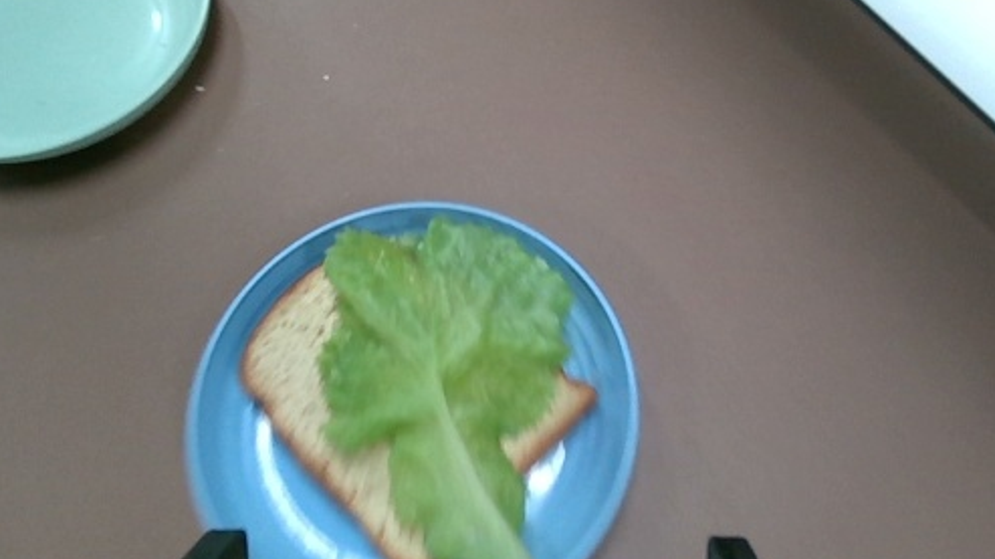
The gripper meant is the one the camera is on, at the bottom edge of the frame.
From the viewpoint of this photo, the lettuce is 32.3 cm away.
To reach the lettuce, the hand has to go left.
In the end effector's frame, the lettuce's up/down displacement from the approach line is 0.5 cm up.
